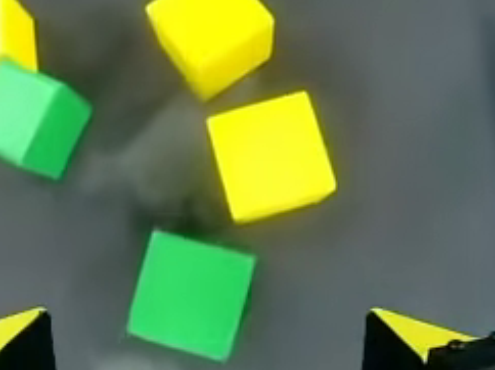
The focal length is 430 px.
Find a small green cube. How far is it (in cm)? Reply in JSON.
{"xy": [191, 297], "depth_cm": 10.9}
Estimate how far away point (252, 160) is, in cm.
11.3
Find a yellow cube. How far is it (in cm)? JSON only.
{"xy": [213, 27], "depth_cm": 12.2}
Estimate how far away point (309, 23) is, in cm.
15.1
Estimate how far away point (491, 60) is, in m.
0.145
